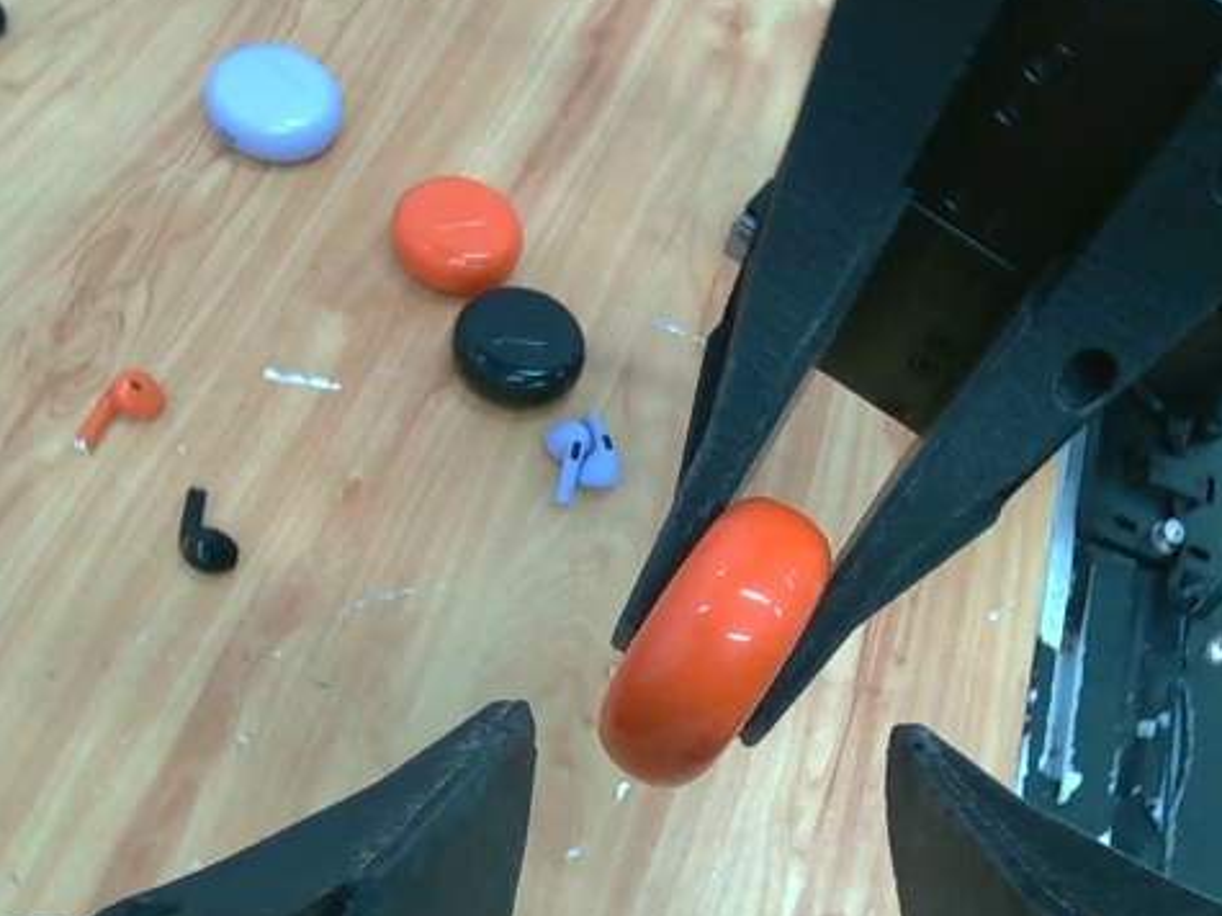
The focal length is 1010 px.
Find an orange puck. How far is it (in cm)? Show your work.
Pixel: (706, 657)
Opposite edges: (631, 773), (797, 512)
Size in pixels = sqrt((797 - 631)^2 + (773 - 512)^2) = 309 px
Actual size ≈ 4.8 cm
Depth = focal length * actual size / size in pixels = 1010 * 4.8 / 309 = 15.7 cm
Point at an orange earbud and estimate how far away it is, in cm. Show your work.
Pixel: (135, 394)
Opposite edges: (83, 423), (159, 385)
Size in pixels = sqrt((159 - 83)^2 + (423 - 385)^2) = 85 px
Actual size ≈ 2.7 cm
Depth = focal length * actual size / size in pixels = 1010 * 2.7 / 85 = 32.1 cm
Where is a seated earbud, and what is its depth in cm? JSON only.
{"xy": [569, 446], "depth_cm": 36.4}
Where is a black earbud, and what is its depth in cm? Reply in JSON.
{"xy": [209, 549], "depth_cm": 32.1}
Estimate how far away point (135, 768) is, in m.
0.300
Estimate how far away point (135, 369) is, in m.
0.335
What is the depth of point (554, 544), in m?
0.362
